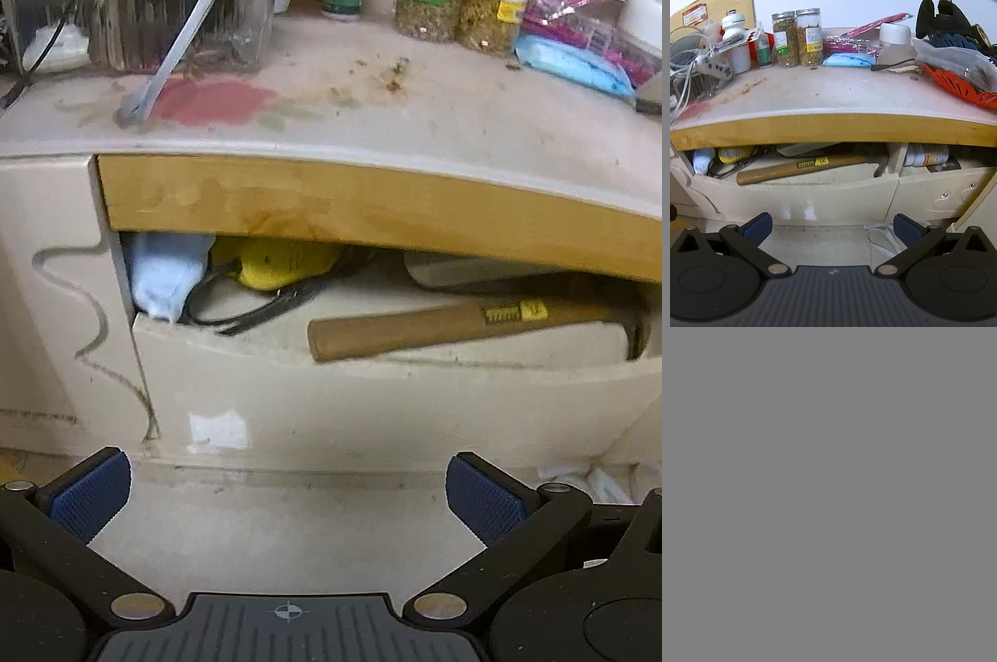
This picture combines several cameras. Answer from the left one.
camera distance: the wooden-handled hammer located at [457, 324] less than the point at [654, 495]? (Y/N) N
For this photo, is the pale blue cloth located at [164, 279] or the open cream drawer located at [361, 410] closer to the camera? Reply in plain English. Comparing the pale blue cloth located at [164, 279] with the open cream drawer located at [361, 410], the nearer to the camera is the pale blue cloth.
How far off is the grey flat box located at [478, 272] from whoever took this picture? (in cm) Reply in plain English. The grey flat box located at [478, 272] sits 40.5cm from the camera.
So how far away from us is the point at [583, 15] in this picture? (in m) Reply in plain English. Measured from the camera, the point at [583, 15] is 0.408m away.
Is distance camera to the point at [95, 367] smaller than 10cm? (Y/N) N
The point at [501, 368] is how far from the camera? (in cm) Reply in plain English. In this image, the depth of the point at [501, 368] is roughly 37.9cm.
